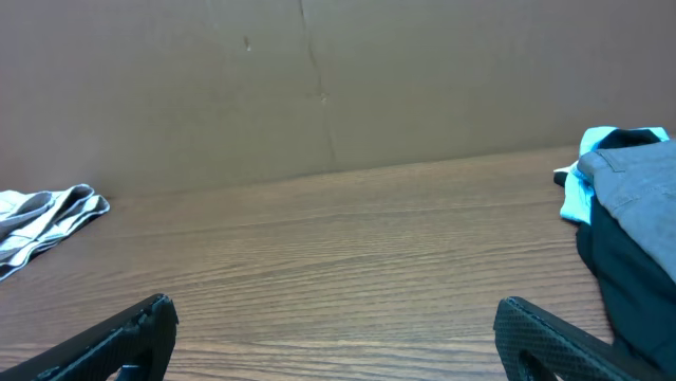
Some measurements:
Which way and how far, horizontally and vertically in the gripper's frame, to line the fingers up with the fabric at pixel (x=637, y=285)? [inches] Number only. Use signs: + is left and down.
[-9.4, 4.3]

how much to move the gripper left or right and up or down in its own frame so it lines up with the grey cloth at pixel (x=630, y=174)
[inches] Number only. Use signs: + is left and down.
[-12.6, 2.7]

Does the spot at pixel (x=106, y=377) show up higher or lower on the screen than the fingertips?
lower

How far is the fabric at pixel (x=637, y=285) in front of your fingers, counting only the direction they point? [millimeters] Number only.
143

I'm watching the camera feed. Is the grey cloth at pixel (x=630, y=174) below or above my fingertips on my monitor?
above

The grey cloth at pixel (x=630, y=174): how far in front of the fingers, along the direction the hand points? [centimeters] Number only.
27.5

